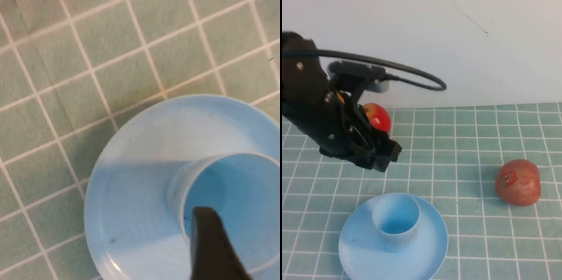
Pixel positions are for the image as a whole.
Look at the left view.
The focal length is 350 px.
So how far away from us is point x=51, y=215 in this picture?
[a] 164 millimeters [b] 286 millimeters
b
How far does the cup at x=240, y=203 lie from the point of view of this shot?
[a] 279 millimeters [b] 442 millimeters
a
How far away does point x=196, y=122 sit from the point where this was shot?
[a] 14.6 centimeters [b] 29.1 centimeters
b
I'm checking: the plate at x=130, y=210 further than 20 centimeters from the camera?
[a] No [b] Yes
b
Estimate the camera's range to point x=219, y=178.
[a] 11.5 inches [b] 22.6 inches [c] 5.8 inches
a
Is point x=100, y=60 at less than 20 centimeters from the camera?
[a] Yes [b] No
b
